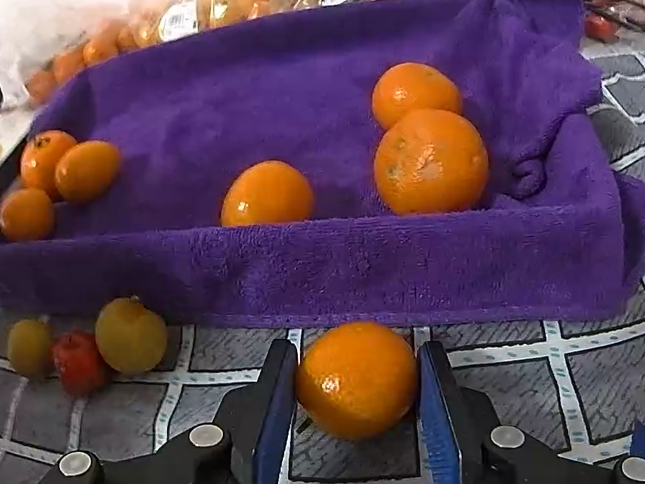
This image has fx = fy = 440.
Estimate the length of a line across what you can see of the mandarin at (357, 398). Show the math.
Actual size ≈ 3.1 cm
Endpoints: (357, 322), (357, 440)
Size in pixels = 440 − 322 = 118 px
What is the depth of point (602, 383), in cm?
11.1
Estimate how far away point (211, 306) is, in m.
0.146
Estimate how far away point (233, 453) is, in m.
0.073
